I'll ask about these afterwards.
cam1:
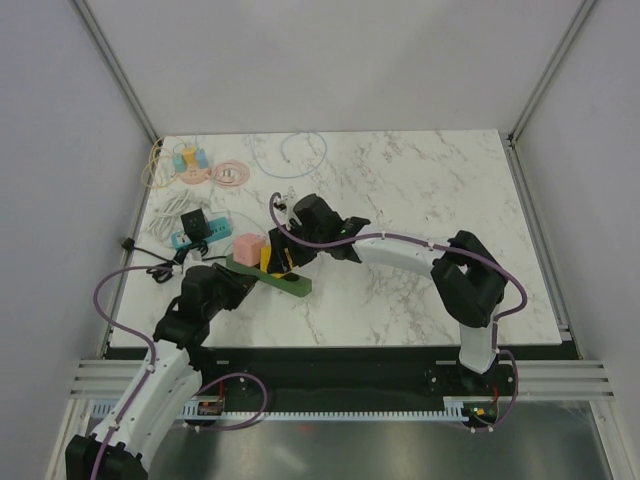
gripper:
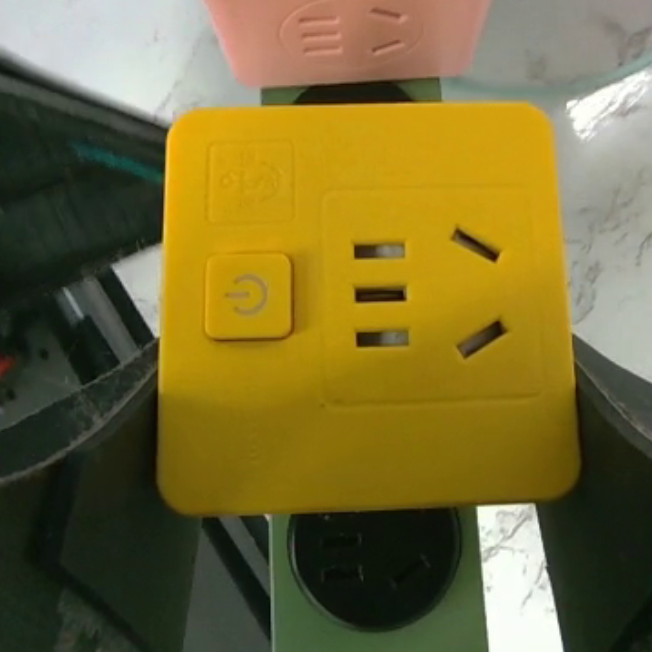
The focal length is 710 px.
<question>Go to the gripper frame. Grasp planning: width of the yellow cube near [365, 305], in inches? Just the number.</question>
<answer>2.3</answer>
